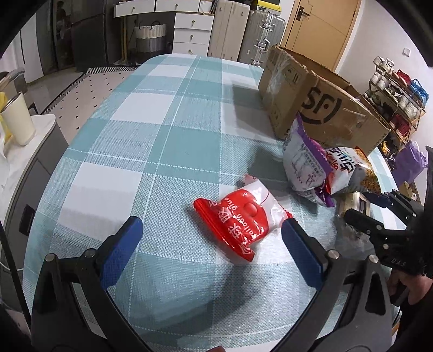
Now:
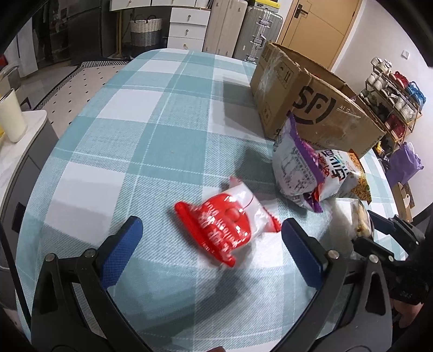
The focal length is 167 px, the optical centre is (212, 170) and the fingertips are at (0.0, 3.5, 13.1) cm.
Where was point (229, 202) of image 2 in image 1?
[247, 197]
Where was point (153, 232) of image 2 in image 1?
[171, 230]
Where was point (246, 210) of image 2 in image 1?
[263, 205]
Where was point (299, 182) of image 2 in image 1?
[309, 176]
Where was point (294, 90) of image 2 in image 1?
[302, 91]
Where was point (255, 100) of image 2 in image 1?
[264, 103]
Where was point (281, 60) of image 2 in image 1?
[289, 63]
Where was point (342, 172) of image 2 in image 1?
[350, 165]
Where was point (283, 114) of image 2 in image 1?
[292, 114]
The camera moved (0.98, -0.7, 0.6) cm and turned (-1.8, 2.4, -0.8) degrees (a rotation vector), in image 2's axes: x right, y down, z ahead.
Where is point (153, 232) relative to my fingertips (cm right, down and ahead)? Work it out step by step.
Same point in image 1: (171, 230)
Lens distortion: too large to triangulate
Depth by eye ~ 13.7 cm
Right of the camera ~ -5.4 cm
Down from the camera ~ 5.7 cm
Offset = (right, down, depth) - fingertips = (-5.4, 5.7, 13.7) - (0.0, 3.5, 13.1) = (-5.4, 2.2, 0.6) cm
Between the fingers? no
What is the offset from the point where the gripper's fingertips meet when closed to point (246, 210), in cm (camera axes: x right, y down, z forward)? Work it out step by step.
Same point in image 1: (263, 205)
Lens distortion: small
With the camera's turn undone = (263, 205) rotated by (1.8, -2.4, 0.8) degrees = (255, 200)
Disparity in y = 200 - 210 = -10 px
Pixels from centre = 200 - 170 = 30 px
Depth = (focal length * move down - pixels from centre * move ahead) / disparity = (167 * (-0.7) - 30 * 0.6) / (-10) = (-116.9 - 18) / (-10) = -134.9 / (-10) = 13.5 cm
Right of the camera ~ 2.9 cm
Down from the camera ~ 3.4 cm
Offset = (right, down, depth) - fingertips = (2.9, 3.4, 13.5) - (0.0, 3.5, 13.1) = (2.9, -0.1, 0.4) cm
Between the fingers? maybe
